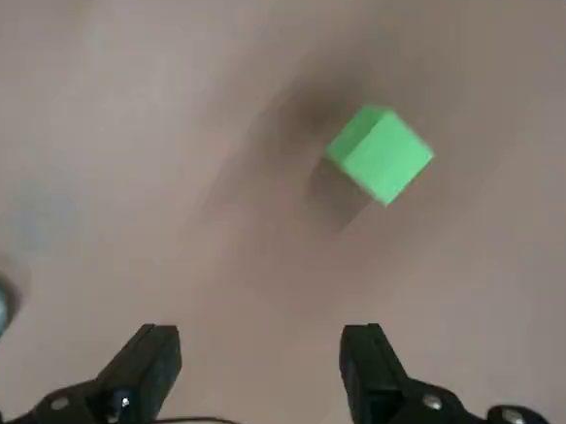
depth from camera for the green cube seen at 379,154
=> 31.8 centimeters, roughly.
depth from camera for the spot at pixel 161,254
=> 38.5 centimeters, roughly.
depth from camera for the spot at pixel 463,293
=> 45.2 centimeters, roughly.
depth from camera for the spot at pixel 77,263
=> 37.7 centimeters, roughly.
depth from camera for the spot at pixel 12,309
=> 38.5 centimeters, roughly.
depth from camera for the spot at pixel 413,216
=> 40.6 centimeters, roughly.
